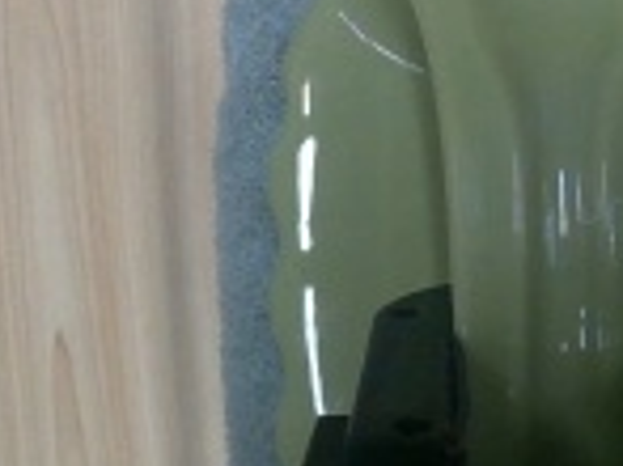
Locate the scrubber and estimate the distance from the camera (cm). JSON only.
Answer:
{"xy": [519, 103], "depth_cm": 9.2}

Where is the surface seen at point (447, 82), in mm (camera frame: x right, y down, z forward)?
(14, -15, 94)

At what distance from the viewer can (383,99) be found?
0.110m

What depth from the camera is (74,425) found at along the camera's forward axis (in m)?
0.236

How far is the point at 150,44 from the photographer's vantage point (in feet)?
0.731

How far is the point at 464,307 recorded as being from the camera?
0.092 metres

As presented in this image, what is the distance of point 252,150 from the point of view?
0.133 m

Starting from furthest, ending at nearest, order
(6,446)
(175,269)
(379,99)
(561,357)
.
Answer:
(6,446) > (175,269) > (379,99) > (561,357)

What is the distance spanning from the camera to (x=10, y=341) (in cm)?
24.4

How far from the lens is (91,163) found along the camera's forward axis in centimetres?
23.1

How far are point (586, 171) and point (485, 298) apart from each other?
16mm

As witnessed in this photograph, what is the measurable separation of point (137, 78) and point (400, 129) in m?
0.127

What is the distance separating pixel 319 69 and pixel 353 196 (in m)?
0.015

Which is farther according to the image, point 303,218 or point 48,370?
point 48,370

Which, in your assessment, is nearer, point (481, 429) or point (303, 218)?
point (481, 429)

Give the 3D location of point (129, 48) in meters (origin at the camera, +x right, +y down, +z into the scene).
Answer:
(-0.040, -0.041, 0.225)

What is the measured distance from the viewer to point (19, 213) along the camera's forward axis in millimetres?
241

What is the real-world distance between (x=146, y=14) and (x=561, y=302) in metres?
0.157
